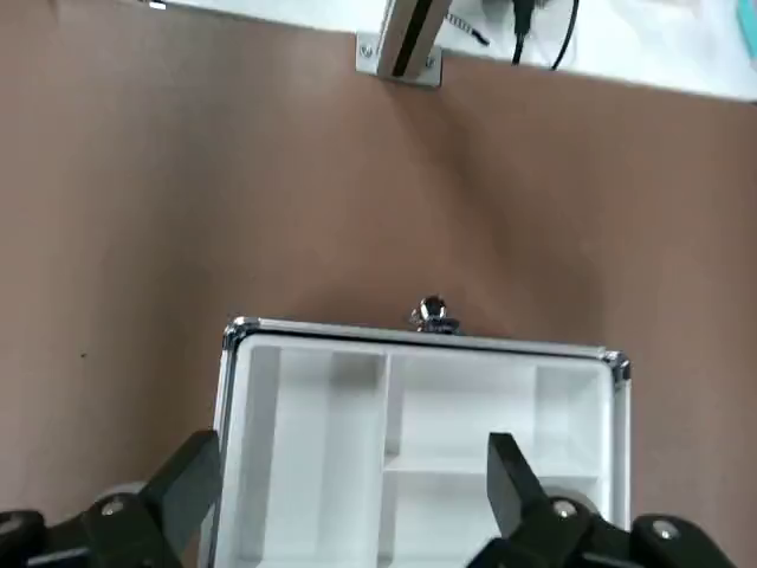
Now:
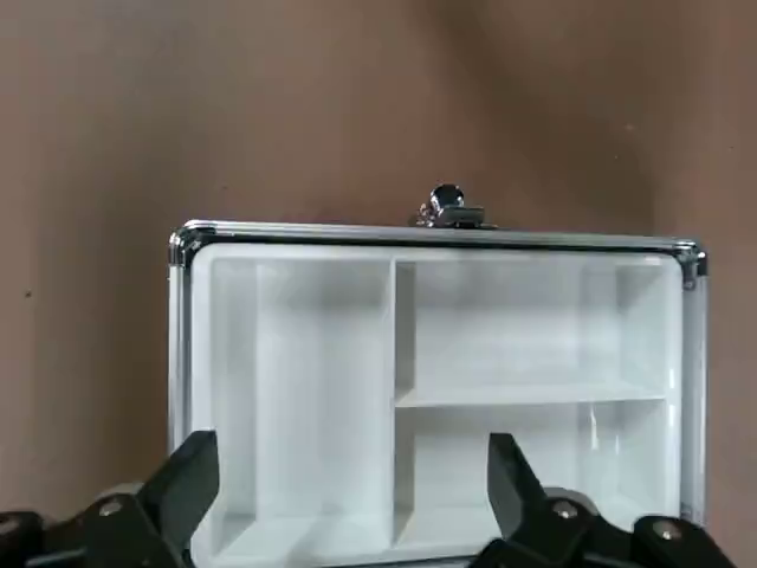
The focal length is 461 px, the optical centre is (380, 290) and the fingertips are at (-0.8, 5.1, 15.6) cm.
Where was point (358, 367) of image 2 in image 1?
[356, 437]
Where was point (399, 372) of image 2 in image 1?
[388, 442]
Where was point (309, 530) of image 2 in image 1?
out of view
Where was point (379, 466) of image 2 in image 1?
[367, 520]
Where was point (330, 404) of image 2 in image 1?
[331, 466]
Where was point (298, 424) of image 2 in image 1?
[304, 481]
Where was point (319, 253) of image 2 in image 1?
[332, 346]
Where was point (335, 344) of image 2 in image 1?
[338, 418]
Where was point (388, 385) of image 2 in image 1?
[379, 452]
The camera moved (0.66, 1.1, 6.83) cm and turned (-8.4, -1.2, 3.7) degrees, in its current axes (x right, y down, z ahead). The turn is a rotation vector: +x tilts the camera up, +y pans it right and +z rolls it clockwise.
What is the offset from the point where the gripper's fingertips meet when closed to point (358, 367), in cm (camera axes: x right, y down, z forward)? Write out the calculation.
In image 1: (356, 437)
Lens distortion: small
Corrected for the turn = (356, 437) rotated by (8.4, 1.2, -3.7) degrees = (373, 366)
Disparity in x = 373 − 358 = 15 px
Pixels from centre = 373 − 380 = -7 px
Depth = (focal length × move right − pixels from centre × move ahead) / disparity = (461 × 0.66 − (-7) × 6.83) / 15 = (304.26 − (-47.81)) / 15 = 352.07 / 15 = 23.5 cm
Right of the camera = (x − centre x) × depth / focal length = (358 − 380) × 23.5 / 461 = -1.1 cm
Down from the camera = (y − centre y) × depth / focal length = (367 − 290) × 23.5 / 461 = 3.9 cm
From the fingertips = (right, down, depth) − fingertips = (-1.1, 3.9, 23.5) − (-0.8, 5.1, 15.6) = (-0.3, -1.2, 7.9) cm
Between the fingers? no
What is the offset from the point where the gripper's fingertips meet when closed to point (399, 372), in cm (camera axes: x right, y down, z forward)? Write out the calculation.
In image 1: (388, 442)
Lens distortion: small
Corrected for the turn = (388, 442) rotated by (8.4, 1.2, -3.7) degrees = (405, 369)
Disparity in x = 405 − 399 = 6 px, too small to triangulate
Estimated depth ≈ 23.8 cm
Right of the camera = (x − centre x) × depth / focal length = (399 − 380) × 23.8 / 461 = 1.0 cm
Down from the camera = (y − centre y) × depth / focal length = (372 − 290) × 23.8 / 461 = 4.2 cm
From the fingertips = (right, down, depth) − fingertips = (1.0, 4.2, 23.8) − (-0.8, 5.1, 15.6) = (1.8, -0.9, 8.2) cm
Between the fingers? no
